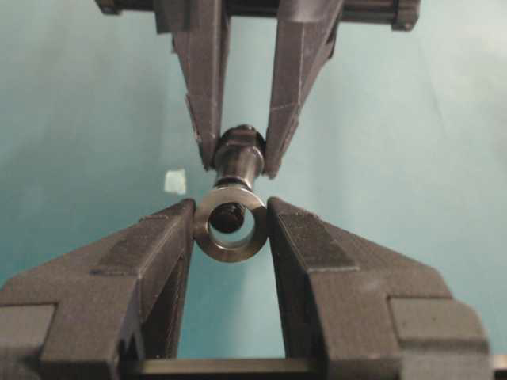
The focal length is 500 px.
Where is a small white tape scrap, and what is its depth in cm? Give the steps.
Pixel: (176, 182)
Endpoints: (164, 182), (186, 182)
Span in the image = 186 − 164 = 22 px
Actual span ≈ 1.2 cm
Distance = focal length × actual span / span in the image = 500 × 1.2 / 22 = 27.3 cm
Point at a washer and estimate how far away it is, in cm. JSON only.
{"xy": [230, 251], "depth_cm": 16.1}
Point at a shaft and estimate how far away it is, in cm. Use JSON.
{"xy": [238, 160], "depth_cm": 16.2}
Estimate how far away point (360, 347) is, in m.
0.07
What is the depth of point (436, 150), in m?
0.33
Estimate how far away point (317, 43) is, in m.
0.16
